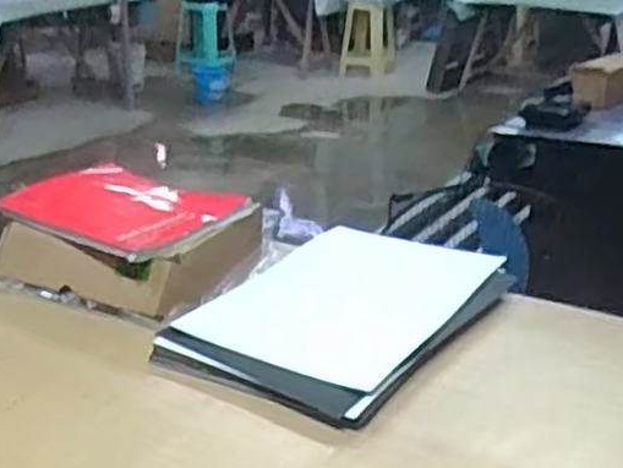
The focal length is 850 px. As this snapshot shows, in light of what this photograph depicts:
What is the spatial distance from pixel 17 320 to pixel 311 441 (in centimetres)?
45.8

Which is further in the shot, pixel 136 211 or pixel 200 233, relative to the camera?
pixel 136 211

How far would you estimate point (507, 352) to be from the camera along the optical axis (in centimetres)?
99.0

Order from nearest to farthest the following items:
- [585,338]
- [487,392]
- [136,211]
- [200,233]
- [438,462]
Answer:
[438,462] → [487,392] → [585,338] → [200,233] → [136,211]

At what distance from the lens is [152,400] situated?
34.61 inches

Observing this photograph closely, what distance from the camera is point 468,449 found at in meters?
0.807

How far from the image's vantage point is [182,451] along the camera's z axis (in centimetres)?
79.2

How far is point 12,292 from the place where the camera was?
1134 mm

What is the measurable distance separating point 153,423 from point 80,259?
347mm

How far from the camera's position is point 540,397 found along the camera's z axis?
897mm

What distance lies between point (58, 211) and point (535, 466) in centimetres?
77.9

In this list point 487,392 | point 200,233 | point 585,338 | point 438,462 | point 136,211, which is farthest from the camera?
point 136,211

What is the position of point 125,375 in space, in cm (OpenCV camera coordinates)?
(-20.4, 15.5, 93.0)

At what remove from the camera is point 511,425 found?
2.777 feet

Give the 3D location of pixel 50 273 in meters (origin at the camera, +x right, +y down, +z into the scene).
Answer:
(-0.347, 0.053, 1.123)

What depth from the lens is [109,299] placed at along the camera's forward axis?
1.077 meters

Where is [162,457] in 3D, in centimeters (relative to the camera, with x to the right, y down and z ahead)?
(-13.8, 20.6, 78.2)

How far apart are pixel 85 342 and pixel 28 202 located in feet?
1.058

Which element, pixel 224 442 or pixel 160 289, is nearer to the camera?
pixel 224 442

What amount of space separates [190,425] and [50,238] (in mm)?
429

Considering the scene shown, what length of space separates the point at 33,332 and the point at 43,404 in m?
0.194

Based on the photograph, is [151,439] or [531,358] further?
[531,358]

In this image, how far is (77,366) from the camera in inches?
37.34
